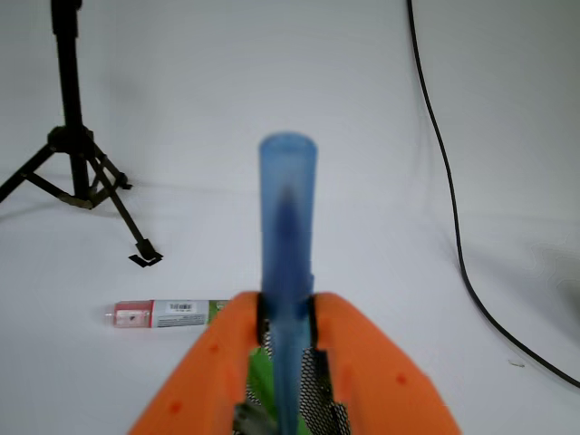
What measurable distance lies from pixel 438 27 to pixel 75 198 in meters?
0.51

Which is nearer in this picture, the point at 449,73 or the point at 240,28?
the point at 240,28

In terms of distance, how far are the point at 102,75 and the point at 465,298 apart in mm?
514

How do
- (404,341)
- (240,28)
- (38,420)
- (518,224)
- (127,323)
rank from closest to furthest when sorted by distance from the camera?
(38,420), (127,323), (404,341), (240,28), (518,224)

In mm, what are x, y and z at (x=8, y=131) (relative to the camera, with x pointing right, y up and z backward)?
(-347, 109, -362)

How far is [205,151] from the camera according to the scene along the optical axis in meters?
0.44

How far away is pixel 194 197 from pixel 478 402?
39.8 centimetres

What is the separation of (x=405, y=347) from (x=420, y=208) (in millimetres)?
338

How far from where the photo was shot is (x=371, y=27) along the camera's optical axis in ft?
1.37

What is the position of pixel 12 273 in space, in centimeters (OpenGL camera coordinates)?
(-24.8, -4.3, -26.3)

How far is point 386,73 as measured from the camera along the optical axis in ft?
1.48

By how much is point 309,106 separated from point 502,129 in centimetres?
36.3

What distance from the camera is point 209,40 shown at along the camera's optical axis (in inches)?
14.77

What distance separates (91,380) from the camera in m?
0.21

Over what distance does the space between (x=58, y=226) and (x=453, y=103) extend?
570mm

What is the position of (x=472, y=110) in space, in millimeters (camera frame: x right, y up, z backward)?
(288, 189, -518)

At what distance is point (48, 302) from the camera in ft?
0.81

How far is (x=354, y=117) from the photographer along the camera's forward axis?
471 millimetres

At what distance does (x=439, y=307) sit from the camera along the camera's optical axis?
36.1 cm

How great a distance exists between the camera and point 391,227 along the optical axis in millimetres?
506

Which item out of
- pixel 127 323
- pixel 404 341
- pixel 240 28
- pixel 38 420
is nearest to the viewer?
pixel 38 420

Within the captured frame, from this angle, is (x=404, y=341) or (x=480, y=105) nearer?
(x=404, y=341)

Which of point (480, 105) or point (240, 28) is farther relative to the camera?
point (480, 105)
